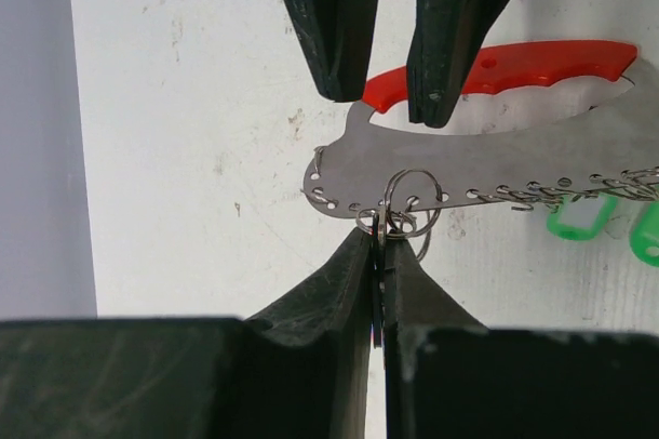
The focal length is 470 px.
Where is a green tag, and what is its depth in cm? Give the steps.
Position in the image: (576, 223)
Edge pixels: (547, 225), (609, 214)
Apparent size = √((609 − 547)² + (225 − 214)²) = 63 px
Physical size ≈ 2.7 cm
Depth = focal length × physical size / apparent size = 470 × 2.7 / 63 = 20.1 cm
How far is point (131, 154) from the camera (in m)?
0.455
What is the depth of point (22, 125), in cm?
50.1
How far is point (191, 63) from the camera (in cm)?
38.0
